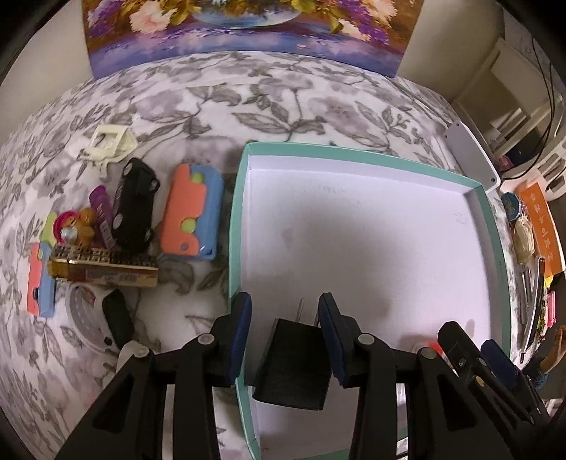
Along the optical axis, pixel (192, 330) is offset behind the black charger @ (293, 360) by 0.9 inches.
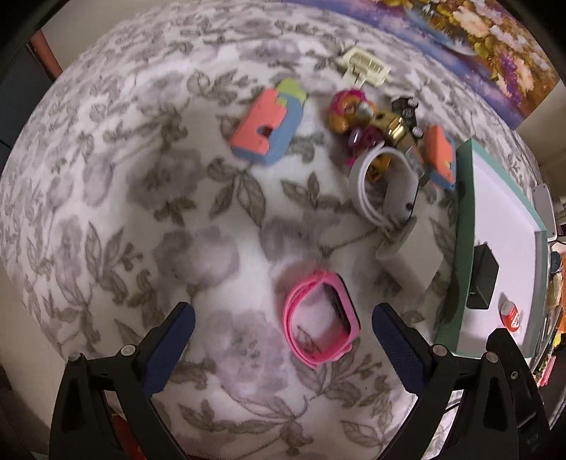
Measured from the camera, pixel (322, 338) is 5.7 inches away.
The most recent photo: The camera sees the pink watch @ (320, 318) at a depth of 5.8 inches.
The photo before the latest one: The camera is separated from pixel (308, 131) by 7.7 inches.
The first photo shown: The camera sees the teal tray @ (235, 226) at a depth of 5.1 inches.
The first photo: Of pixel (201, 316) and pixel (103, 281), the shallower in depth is pixel (103, 281).
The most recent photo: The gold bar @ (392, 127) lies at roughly 4.5 inches from the camera.
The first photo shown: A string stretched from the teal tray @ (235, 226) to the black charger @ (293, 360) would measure 3.4 inches.
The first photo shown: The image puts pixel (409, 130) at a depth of 9.0 inches.
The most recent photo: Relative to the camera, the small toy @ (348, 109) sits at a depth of 5.7 inches.
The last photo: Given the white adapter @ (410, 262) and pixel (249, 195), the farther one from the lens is pixel (249, 195).
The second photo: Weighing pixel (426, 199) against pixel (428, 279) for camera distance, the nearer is pixel (428, 279).
